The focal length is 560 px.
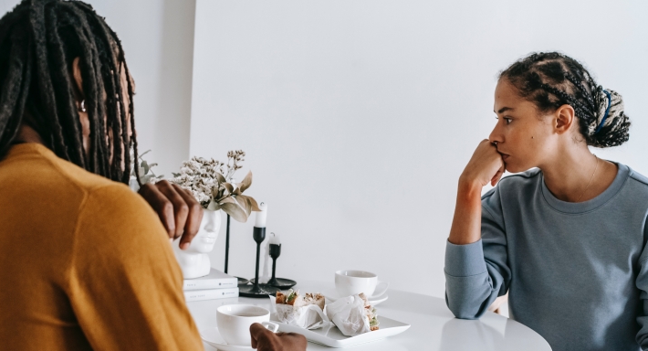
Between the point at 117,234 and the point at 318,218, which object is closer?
the point at 117,234

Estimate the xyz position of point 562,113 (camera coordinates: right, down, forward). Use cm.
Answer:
(62, -16, 145)

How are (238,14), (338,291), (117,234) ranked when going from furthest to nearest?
(238,14) > (338,291) > (117,234)

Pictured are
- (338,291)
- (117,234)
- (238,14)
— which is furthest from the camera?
(238,14)

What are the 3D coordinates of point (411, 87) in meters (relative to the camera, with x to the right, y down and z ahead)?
(0.42, -0.42, 2.67)

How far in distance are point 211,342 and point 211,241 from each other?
0.44 metres

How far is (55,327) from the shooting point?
55 cm

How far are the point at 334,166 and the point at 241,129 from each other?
46 centimetres

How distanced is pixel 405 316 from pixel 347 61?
1.53 m

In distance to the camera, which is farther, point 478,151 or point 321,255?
point 321,255

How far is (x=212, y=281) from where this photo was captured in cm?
140

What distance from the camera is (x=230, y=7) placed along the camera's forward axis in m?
2.42

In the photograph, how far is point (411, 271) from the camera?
2.72m

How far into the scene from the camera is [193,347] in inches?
23.2

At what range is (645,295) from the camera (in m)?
1.35

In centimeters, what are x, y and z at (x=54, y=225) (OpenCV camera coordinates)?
(-25, 5, 53)

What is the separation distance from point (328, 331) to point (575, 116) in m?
0.86

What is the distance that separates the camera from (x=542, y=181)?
156 cm

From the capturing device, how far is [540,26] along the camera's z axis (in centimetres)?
273

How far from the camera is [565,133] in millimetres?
1473

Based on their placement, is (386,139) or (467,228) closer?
(467,228)

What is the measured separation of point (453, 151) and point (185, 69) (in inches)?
51.4

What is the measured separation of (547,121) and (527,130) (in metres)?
0.05
